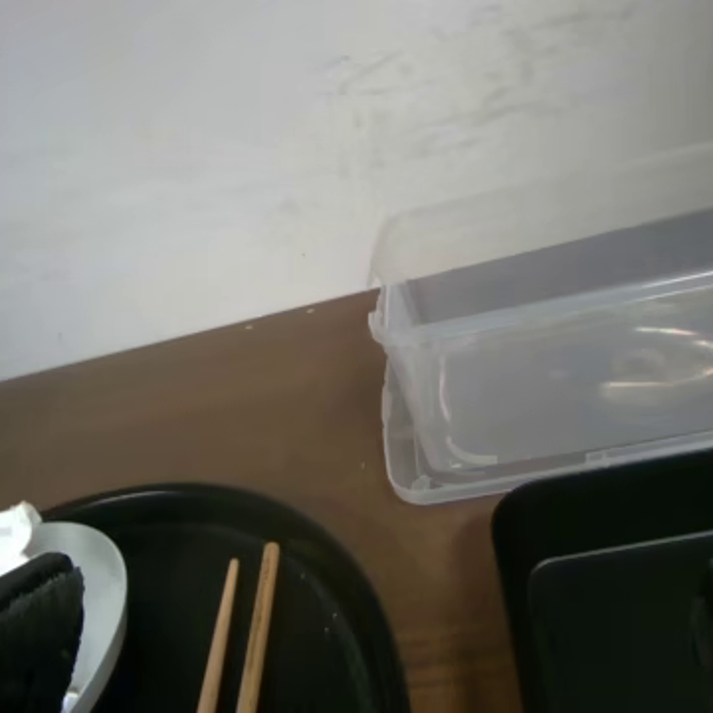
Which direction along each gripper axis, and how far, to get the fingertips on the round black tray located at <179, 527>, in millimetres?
left by 122; down by 181; forward by 231
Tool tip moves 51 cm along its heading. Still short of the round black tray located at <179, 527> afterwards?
No.
